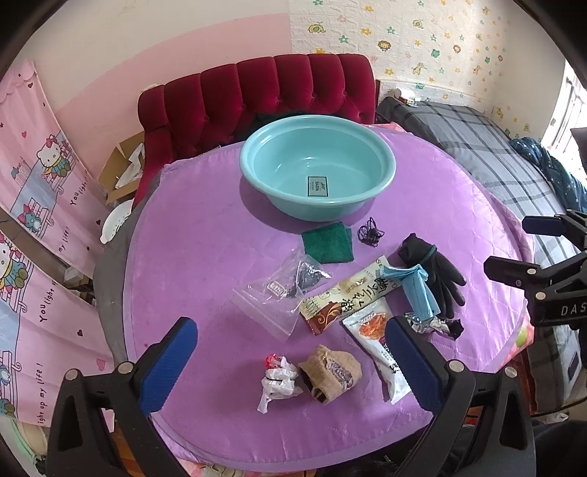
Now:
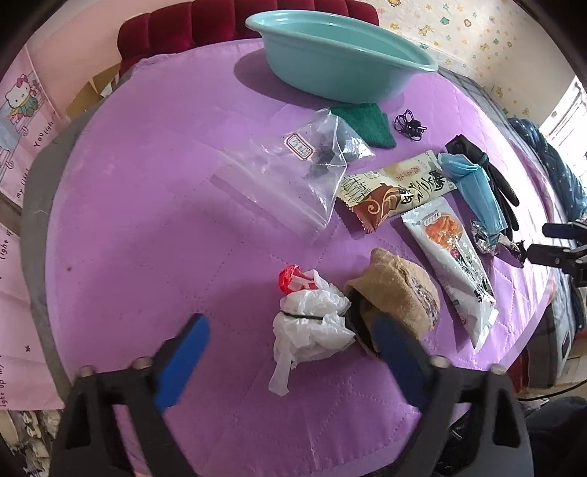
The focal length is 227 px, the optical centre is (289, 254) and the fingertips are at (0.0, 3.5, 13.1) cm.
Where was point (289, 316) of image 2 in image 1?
[268, 379]
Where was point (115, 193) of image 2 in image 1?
[171, 304]
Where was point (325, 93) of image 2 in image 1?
[305, 217]
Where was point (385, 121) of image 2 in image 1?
[348, 237]
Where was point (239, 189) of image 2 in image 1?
[244, 311]
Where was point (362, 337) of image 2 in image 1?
[310, 389]
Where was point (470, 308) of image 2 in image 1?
[387, 376]
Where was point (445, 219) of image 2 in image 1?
[379, 317]
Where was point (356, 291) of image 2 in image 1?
[301, 369]
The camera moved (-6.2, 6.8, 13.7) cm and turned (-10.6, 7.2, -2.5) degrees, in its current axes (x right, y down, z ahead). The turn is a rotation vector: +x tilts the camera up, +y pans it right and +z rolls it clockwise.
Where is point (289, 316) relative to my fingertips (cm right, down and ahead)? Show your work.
Same point in image 1: (268, 379)
Lens distortion: too large to triangulate
Estimated depth ≈ 11.8 cm
Right of the camera = (x - centre x) · depth / focal length = (289 - 289) · 11.8 / 227 = 0.0 cm
Down from the camera = (y - centre y) · depth / focal length = (316 - 254) · 11.8 / 227 = 3.2 cm
From the fingertips = (right, down, depth) - fingertips = (0.0, 3.2, 11.8) - (0.0, 3.5, 13.1) = (0.0, -0.3, -1.3) cm
Would the fingertips close on that exact spot? yes
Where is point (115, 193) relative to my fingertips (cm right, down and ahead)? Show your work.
Same point in image 1: (171, 304)
Lens distortion: too large to triangulate
Estimated depth ≈ 16.2 cm
Right of the camera ≈ -16.5 cm
Down from the camera ≈ -5.8 cm
From the fingertips = (right, down, depth) - fingertips = (-16.5, -5.8, 16.2) - (0.0, 3.5, 13.1) = (-16.5, -9.3, 3.1) cm
Would the fingertips close on that exact spot? no
